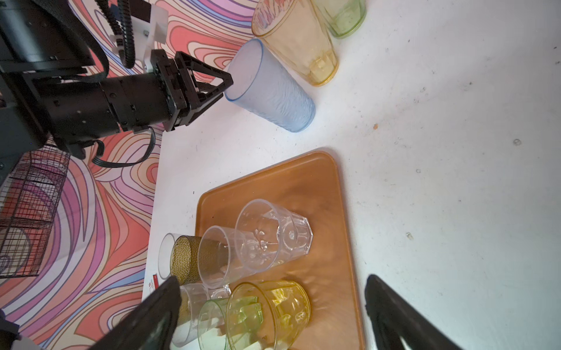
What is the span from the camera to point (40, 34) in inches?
6.53

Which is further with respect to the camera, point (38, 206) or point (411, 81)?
point (38, 206)

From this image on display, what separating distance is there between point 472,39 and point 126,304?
101.1 cm

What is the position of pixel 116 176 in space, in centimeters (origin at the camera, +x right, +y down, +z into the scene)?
(-58.5, 0.8, 75.2)

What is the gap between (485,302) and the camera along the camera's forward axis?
174 millimetres

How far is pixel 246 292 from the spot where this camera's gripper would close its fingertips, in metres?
0.178

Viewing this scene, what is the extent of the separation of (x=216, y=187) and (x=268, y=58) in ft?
1.095

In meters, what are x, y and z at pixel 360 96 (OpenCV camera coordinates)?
(0.138, -0.109, 0.294)

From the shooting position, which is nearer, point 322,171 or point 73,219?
point 322,171

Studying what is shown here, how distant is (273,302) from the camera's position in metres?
0.227

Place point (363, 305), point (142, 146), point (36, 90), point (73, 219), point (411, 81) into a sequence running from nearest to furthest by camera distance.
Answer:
point (36, 90) < point (363, 305) < point (411, 81) < point (73, 219) < point (142, 146)

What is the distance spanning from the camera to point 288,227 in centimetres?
25.1

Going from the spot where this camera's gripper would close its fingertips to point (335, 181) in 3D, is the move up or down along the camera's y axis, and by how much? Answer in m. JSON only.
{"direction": "up", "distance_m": 0.040}

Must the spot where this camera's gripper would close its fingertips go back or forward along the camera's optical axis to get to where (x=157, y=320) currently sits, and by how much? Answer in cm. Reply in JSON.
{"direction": "back", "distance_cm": 1.9}

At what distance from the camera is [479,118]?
0.203 metres

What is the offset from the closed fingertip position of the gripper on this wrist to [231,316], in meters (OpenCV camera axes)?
(-0.047, 0.121, 0.157)

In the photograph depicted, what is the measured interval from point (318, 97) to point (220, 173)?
0.953ft

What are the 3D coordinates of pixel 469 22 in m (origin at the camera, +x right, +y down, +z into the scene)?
(0.231, -0.163, 0.226)

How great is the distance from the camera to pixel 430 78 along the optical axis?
24.0 centimetres

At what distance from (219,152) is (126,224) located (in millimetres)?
506

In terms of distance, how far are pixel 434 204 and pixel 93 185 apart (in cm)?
93.5

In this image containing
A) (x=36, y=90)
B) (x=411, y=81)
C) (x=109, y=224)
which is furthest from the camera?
(x=109, y=224)

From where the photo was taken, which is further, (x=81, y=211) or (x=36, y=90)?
(x=81, y=211)

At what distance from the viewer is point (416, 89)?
0.247m

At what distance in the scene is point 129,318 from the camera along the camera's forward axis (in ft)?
0.226

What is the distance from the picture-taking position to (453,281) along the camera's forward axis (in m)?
0.190

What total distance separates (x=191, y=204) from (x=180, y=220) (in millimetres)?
72
